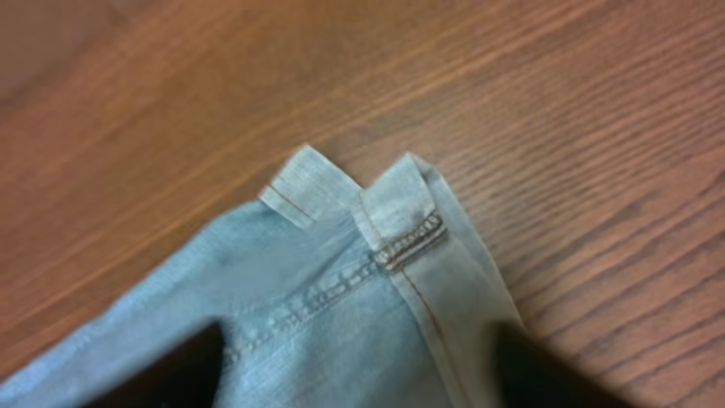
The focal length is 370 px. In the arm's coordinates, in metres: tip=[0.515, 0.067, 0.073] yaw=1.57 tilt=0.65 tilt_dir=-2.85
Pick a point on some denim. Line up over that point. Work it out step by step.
Denim: pixel (341, 272)
Where the gripper would land: (394, 310)
Offset right in the image: about -0.024 m
Offset up in the image: about 0.017 m
Image right, in the arm's axes = (cos(yaw), sin(yaw)) = (cos(1.57), sin(1.57)) = (0.001, 1.000)
Image up, in the arm's axes = (-sin(yaw), cos(yaw)) = (-1.000, 0.001)
Move = offset right * image right + offset up * image up = -0.024 * (0.001, 1.000) + 0.017 * (-1.000, 0.001) = (-0.017, -0.024) m
Target = tip + move = (0.515, 0.067) + (-0.017, -0.024) = (0.498, 0.043) m
Length of the move = sqrt((-0.017)^2 + (-0.024)^2) = 0.029 m
Lined up already (within 0.02 m)? 0.029 >= 0.02, so no
